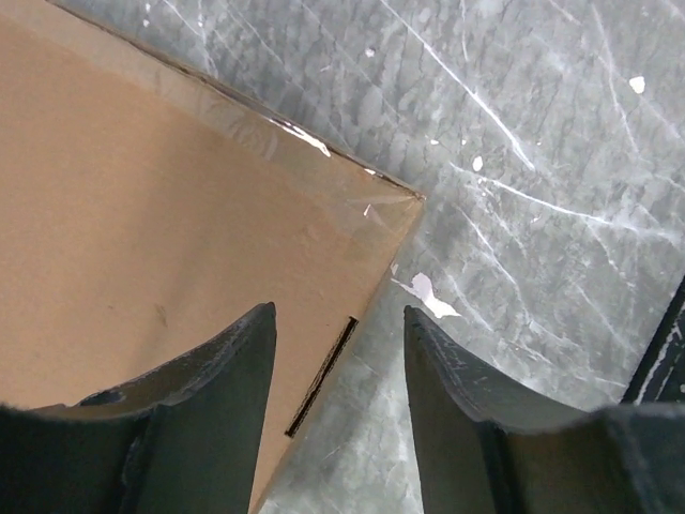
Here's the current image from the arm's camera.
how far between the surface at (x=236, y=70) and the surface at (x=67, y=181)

12.2 centimetres or so.

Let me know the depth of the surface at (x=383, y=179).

About 21.2 centimetres from the camera.

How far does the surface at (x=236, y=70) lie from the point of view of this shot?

Looks like 28.9 centimetres.

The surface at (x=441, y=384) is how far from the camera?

Maybe 8.3 centimetres.

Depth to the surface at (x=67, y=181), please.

Close to 22.4 centimetres.

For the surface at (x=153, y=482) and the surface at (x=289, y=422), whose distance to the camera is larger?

The more distant is the surface at (x=289, y=422).

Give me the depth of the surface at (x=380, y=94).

It's roughly 28.0 centimetres from the lens.

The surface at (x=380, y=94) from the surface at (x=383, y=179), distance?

My estimate is 9.2 centimetres.

